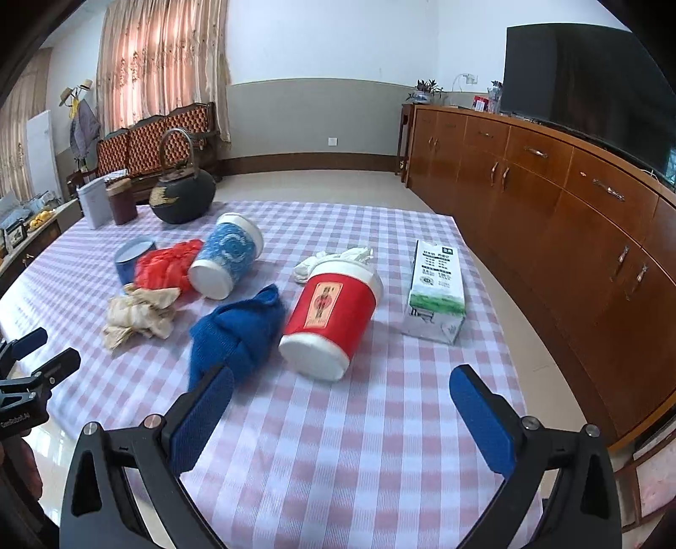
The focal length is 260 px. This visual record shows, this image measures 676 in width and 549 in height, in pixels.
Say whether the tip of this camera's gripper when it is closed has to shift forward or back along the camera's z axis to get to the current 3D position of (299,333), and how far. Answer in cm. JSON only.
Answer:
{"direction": "forward", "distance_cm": 4.4}

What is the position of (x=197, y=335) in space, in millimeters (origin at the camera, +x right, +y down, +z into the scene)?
(-105, 32, 168)

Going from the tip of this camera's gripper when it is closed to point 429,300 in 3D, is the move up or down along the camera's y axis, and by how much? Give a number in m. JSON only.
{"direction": "up", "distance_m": 0.029}

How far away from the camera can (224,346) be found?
168mm

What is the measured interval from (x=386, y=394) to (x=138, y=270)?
30.0cm

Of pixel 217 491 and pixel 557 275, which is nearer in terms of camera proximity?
pixel 217 491

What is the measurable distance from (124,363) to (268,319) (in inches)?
6.61

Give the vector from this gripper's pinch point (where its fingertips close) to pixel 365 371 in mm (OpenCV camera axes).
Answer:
(19, 29, 75)

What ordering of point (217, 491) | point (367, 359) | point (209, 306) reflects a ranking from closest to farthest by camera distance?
point (217, 491) → point (367, 359) → point (209, 306)

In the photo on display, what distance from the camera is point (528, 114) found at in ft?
2.824

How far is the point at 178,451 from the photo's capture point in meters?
0.057

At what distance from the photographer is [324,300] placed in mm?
187

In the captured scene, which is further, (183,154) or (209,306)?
(183,154)

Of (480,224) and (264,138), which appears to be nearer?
(480,224)

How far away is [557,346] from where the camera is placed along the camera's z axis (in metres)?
0.695

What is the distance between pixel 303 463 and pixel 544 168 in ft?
3.675

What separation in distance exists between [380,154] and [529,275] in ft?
6.615

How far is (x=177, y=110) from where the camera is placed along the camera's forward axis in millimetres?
1641

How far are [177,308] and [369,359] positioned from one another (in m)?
0.217

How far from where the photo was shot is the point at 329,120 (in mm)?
2079

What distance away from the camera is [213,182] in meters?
0.440

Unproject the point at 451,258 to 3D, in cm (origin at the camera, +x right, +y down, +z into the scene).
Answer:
(12.7, -3.8, 27.6)

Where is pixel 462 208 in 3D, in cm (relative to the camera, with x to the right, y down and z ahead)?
(69.7, -47.6, 132.0)

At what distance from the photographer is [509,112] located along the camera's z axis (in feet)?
3.248

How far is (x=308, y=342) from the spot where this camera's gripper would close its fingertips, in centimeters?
4.3

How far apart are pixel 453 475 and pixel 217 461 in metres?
0.163

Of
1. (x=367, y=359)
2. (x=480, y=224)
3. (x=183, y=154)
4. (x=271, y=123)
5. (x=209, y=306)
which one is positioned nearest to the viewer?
(x=367, y=359)
